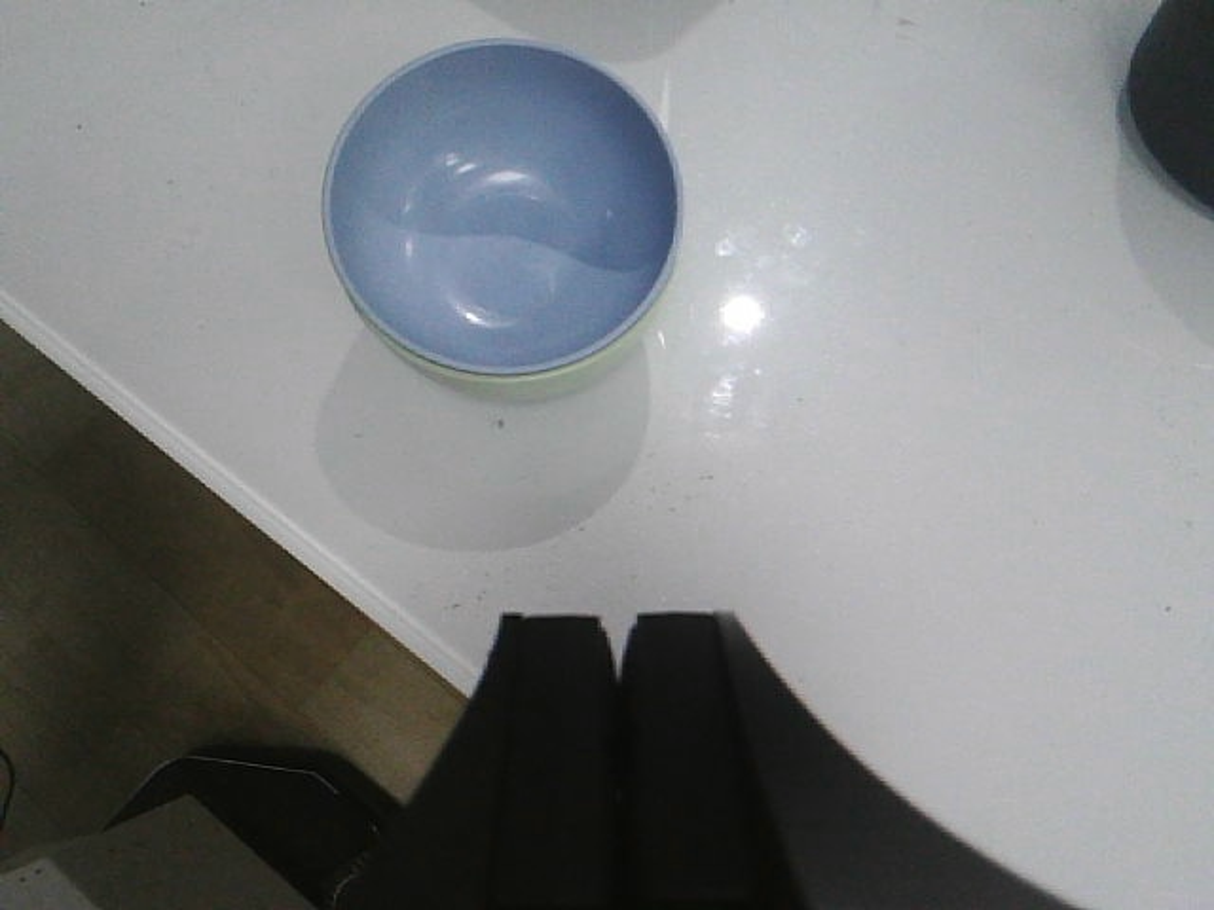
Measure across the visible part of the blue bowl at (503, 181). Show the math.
Physical span ≈ 13.4 cm
Opposite edges: (325, 208), (678, 208)
Span in pixels = 678 - 325 = 353 px
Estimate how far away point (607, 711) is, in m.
0.098
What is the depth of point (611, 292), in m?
0.389
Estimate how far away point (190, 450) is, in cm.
39.6
